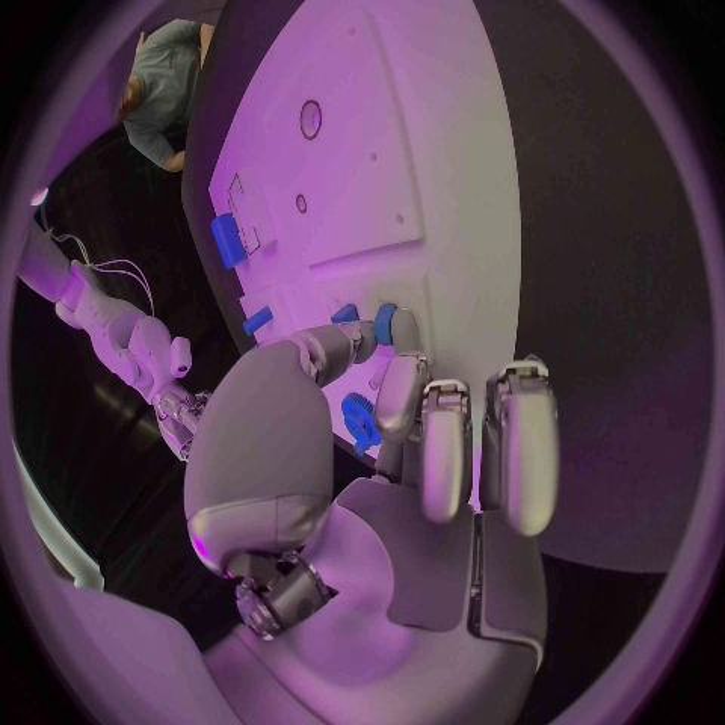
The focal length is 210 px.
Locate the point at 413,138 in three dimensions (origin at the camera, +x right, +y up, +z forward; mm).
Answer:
(24, 91, 78)

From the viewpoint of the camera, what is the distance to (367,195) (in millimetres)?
105

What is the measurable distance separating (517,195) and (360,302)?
11.3cm

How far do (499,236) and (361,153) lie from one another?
0.083m

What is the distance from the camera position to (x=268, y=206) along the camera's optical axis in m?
0.168

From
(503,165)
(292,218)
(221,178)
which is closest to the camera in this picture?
(503,165)

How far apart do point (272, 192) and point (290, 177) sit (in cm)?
3.6

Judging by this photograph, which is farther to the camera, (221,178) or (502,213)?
(221,178)

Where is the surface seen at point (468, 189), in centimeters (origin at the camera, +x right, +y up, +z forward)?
(5.0, 6.7, 7.9)

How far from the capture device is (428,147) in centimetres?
7.8

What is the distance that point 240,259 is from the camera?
23.6 cm

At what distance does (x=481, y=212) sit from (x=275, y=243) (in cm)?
19.2

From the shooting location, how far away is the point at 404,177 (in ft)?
0.293

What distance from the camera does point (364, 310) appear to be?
0.487ft

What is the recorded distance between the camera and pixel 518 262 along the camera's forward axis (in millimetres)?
81

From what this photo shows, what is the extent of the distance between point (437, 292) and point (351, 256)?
0.216 ft

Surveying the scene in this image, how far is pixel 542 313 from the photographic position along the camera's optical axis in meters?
0.085

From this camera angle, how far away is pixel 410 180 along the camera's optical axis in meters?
0.089

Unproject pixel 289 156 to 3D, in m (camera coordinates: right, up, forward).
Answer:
(-0.059, 0.129, 0.122)

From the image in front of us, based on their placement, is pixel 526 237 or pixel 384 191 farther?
pixel 384 191

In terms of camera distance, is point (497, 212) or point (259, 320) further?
point (259, 320)

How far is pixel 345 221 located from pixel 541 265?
117 mm

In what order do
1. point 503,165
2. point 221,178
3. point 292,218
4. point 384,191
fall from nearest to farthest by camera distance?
point 503,165
point 384,191
point 292,218
point 221,178
